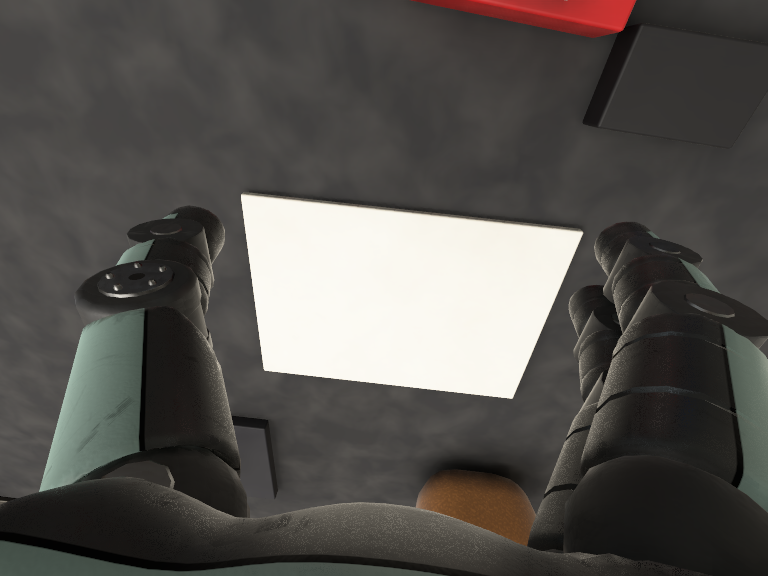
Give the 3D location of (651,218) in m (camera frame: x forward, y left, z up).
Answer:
(0.273, -0.214, 0.056)

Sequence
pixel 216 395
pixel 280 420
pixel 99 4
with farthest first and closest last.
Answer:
pixel 280 420, pixel 99 4, pixel 216 395

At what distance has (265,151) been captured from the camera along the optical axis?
0.869 ft

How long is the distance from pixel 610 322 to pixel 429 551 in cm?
12.8

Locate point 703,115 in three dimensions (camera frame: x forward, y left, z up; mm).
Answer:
(212, -199, 108)

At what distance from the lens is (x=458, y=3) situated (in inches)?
7.67

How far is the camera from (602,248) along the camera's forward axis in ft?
0.45

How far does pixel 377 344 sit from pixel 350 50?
0.25 m

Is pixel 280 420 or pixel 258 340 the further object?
pixel 280 420

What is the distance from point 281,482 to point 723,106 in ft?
2.05

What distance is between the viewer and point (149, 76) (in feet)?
0.80

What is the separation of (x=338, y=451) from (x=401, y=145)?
15.64 inches

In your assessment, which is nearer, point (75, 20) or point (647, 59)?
point (647, 59)

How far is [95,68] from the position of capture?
243 millimetres

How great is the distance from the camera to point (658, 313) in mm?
81

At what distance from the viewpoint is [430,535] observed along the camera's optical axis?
33mm

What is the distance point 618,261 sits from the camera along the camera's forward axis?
12.1 cm

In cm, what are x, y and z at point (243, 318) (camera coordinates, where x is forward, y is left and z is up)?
(35.3, 14.6, -3.2)

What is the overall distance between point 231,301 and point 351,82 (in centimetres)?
23.0

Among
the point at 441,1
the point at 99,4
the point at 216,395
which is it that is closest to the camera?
the point at 216,395

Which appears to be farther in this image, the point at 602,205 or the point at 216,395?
the point at 602,205

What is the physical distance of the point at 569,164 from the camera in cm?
25.6

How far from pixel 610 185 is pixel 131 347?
0.31m
